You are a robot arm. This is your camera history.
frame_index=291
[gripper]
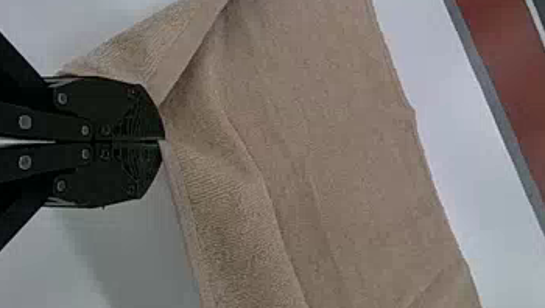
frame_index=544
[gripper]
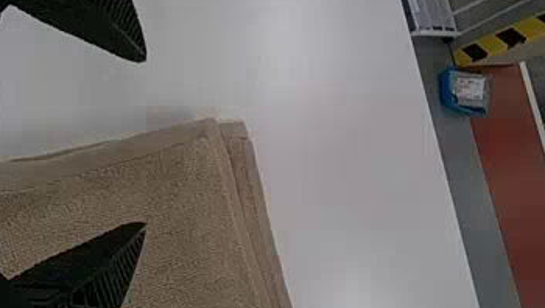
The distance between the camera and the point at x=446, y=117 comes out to 180 centimeters.
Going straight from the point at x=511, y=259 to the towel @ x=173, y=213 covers 225 centimeters.
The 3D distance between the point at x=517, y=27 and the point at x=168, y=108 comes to 201 centimeters.
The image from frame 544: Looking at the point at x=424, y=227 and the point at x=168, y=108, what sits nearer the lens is the point at x=168, y=108.
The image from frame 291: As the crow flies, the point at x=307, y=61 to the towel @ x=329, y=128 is 7 centimeters.
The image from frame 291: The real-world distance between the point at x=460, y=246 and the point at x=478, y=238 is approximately 4 centimeters.
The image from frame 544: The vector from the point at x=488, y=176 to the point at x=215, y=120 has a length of 210 centimeters.
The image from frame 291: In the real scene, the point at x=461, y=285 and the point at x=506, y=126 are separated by 200 centimeters, point to point.
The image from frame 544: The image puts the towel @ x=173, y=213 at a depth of 24 centimeters.
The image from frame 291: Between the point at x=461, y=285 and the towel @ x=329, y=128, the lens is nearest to the towel @ x=329, y=128.
